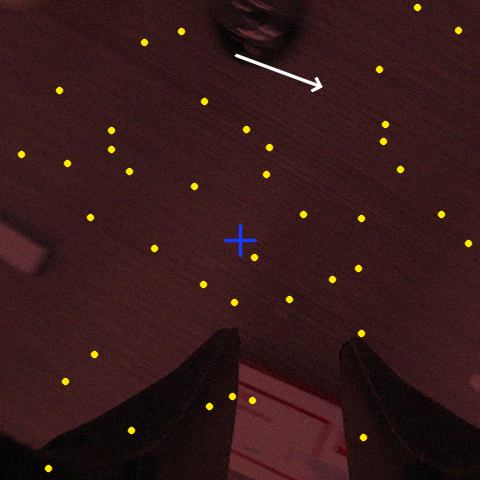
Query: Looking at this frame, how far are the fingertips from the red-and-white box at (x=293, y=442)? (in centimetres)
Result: ~6.4 cm
